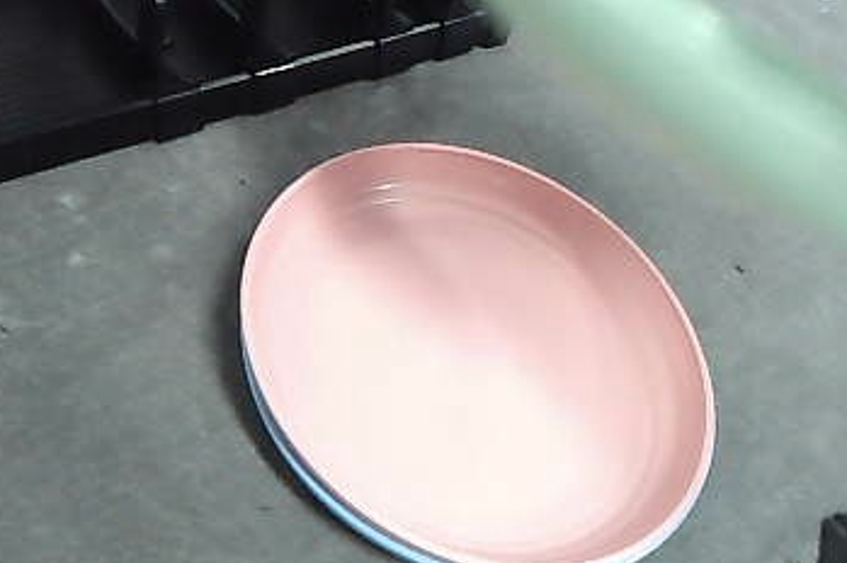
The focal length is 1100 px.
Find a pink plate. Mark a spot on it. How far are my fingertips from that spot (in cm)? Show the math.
Where the fingertips would meet: pixel (417, 554), depth ~ 12.3 cm
Pink plate: pixel (479, 362), depth ~ 46.5 cm
Forward = object depth - fingertip depth = 46.5 - 12.3 = 34.2 cm
Right of the fingertips ~ 2.9 cm
Down from the fingertips ~ 0.1 cm
Distance = sqrt(forward**2 + right**2 + down**2) = sqrt(34.2**2 + 2.9**2 + 0.1**2) = 34.3 cm
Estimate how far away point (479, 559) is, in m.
0.39
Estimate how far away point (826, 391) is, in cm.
52.4
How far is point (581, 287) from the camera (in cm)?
50.2
